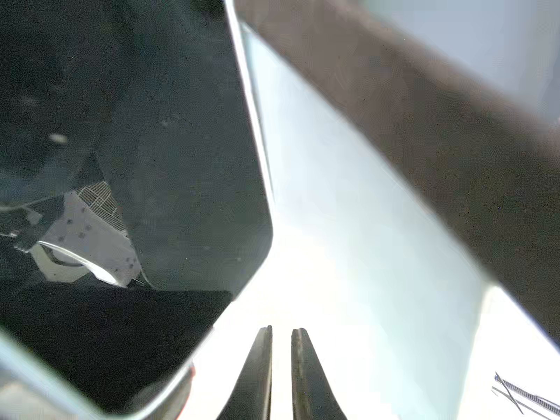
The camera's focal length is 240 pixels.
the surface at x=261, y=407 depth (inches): 2.4
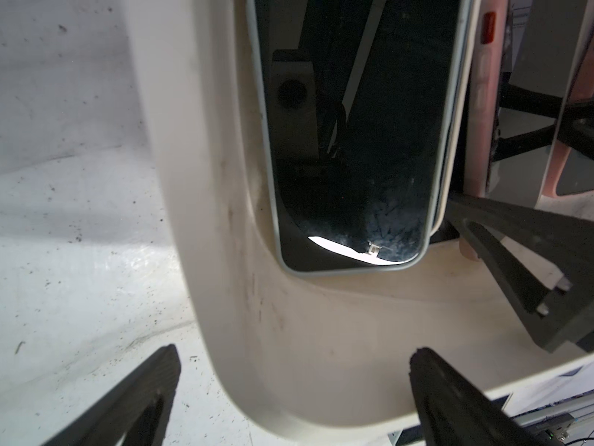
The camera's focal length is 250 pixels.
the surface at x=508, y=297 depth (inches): 5.5
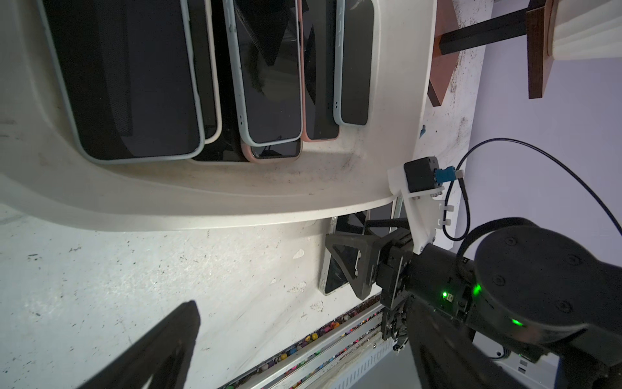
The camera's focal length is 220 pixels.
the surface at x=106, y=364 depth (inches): 7.0
